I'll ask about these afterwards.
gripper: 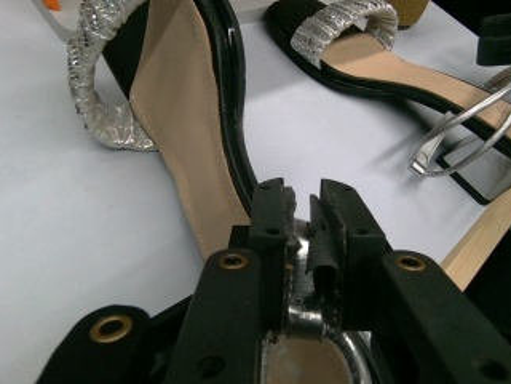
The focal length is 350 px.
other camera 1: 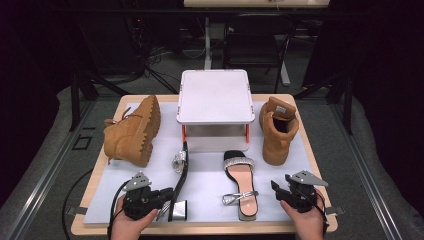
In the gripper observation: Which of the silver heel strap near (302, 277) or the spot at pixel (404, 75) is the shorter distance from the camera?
The silver heel strap near (302, 277).

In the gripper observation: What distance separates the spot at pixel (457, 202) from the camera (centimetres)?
Around 24.4 cm.

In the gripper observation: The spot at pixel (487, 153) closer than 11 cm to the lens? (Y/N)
N.

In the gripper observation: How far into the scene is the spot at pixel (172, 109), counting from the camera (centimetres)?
Around 17.1 cm.

